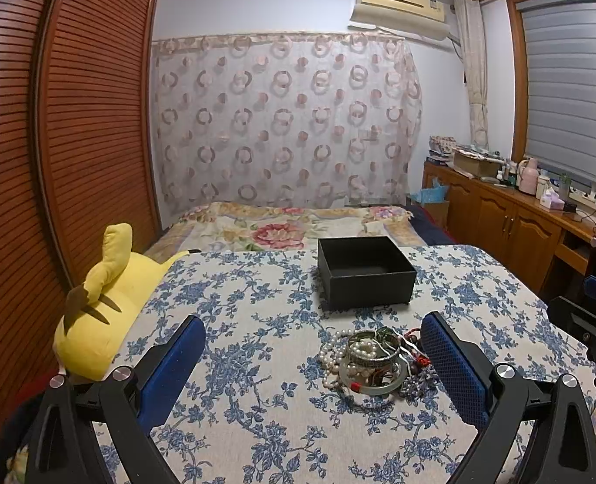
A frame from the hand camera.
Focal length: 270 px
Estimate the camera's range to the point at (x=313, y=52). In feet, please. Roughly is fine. roughly 6ft
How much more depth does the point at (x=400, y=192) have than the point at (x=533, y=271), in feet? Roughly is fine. roughly 4ft
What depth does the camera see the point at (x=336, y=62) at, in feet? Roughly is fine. roughly 6ft
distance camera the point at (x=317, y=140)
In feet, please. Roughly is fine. roughly 7ft
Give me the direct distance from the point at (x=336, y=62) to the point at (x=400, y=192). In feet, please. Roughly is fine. roughly 4ft
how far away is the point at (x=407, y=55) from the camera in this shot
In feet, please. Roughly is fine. roughly 6ft
